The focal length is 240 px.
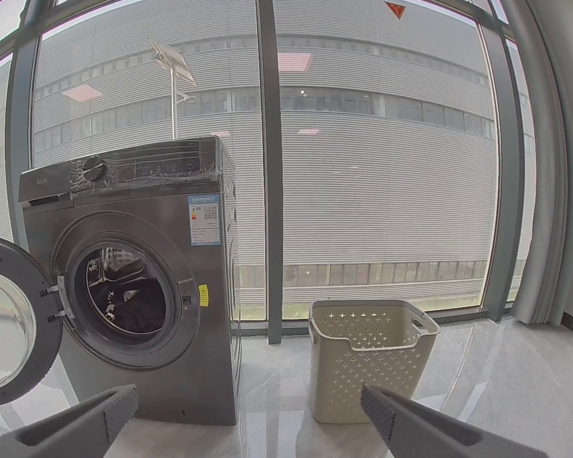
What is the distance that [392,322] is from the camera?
2.733 ft

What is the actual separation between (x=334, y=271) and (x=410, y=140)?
2.549 feet

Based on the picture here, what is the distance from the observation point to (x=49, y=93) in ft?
3.065

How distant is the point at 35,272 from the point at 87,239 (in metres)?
0.172

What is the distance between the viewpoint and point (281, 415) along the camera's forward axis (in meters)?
0.668

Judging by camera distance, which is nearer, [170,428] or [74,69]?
[170,428]

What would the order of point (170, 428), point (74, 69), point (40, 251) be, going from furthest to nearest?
point (74, 69), point (170, 428), point (40, 251)

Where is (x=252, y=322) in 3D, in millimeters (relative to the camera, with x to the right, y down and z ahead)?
(-172, 495, 1216)

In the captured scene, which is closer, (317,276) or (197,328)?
(197,328)

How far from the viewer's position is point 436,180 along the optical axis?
4.035ft

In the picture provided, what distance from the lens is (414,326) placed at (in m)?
0.750

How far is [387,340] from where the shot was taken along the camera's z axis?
0.837 metres

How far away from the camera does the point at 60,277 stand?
0.471 metres

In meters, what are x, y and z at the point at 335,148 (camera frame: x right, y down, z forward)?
(0.232, -0.376, 1.132)

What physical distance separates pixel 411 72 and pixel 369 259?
3.329ft

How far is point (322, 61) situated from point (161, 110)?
79.9 centimetres

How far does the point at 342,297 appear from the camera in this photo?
1275 mm

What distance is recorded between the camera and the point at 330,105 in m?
1.093

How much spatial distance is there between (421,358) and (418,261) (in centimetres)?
79.3

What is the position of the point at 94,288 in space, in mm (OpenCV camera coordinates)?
(-544, 155, 537)

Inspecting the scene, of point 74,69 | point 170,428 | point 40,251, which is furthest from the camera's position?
point 74,69

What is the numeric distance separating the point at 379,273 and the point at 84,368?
1.384m

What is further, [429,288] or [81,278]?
[429,288]
